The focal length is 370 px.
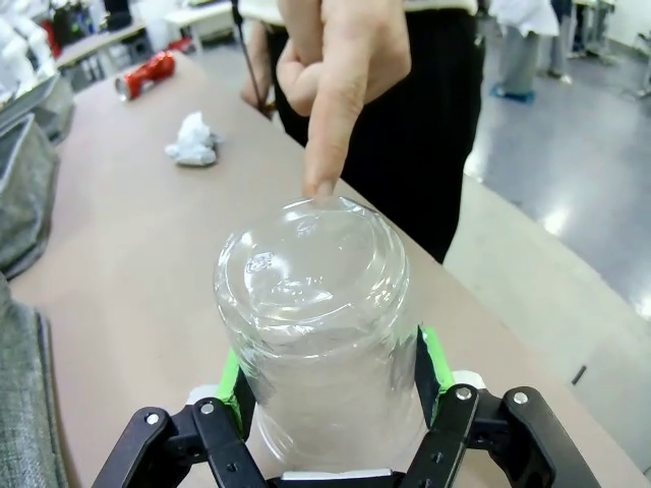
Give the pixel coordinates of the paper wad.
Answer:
[191, 140]

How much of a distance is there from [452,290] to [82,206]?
1.221ft

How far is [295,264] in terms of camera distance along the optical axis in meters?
0.126

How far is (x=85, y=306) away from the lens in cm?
24.4

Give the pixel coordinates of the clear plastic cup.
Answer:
(313, 325)

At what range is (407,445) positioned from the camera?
0.156 m

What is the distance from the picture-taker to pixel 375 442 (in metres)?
0.150

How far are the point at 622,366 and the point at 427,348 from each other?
1.309 metres

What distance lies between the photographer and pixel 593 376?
931 mm

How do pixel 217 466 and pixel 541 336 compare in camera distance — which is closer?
pixel 217 466

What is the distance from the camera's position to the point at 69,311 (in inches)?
9.54

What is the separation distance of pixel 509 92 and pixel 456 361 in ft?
8.700

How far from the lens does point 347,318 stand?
11.2cm

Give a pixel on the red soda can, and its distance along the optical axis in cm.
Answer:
(151, 74), 59.1 cm

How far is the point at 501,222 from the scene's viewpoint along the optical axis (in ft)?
4.833

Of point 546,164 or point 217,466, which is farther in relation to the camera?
point 546,164

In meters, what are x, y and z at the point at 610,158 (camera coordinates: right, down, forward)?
(1.730, -0.567, 1.705)

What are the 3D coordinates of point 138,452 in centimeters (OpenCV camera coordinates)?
(-4.6, 5.0, 7.6)

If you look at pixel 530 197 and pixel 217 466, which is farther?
pixel 530 197

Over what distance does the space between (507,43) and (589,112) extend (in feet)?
2.735
